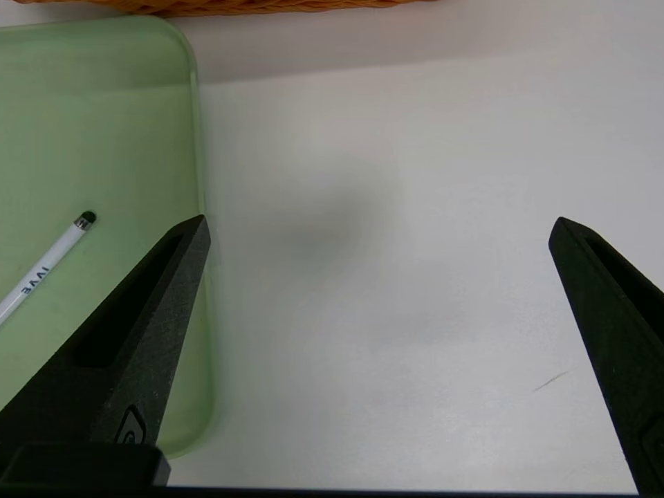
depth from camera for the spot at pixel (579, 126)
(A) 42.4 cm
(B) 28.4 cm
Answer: B
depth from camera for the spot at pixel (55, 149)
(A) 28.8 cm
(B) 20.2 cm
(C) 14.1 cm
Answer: A
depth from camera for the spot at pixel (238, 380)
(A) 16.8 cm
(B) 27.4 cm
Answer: B
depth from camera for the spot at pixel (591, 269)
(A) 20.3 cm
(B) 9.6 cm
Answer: B
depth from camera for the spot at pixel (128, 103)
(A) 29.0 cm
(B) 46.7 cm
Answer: A
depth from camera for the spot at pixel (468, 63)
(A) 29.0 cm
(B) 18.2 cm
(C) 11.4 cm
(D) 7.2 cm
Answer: A
